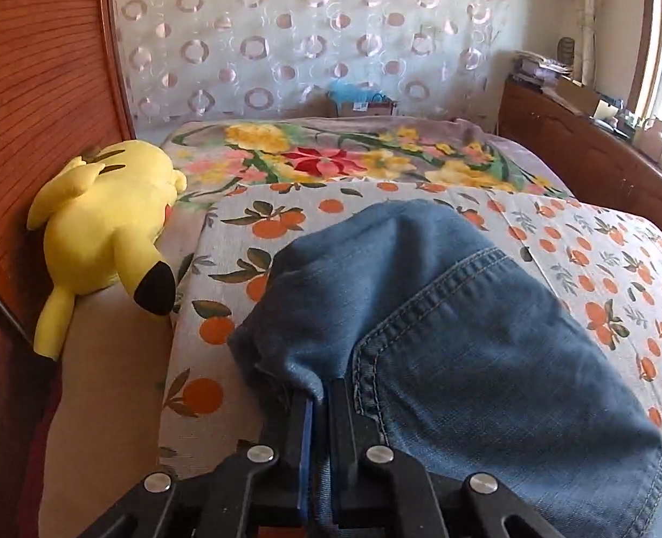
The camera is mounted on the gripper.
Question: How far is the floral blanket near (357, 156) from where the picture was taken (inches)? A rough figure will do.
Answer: 37 in from the camera.

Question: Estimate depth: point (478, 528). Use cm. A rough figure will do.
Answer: 5 cm.

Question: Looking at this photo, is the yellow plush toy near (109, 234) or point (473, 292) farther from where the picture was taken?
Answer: Probably the yellow plush toy near (109, 234).

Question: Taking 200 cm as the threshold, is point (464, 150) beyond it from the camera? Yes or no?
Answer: No.

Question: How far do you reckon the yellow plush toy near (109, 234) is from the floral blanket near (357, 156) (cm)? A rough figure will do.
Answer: About 73 cm apart.

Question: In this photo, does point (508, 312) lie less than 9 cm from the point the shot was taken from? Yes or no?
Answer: No.

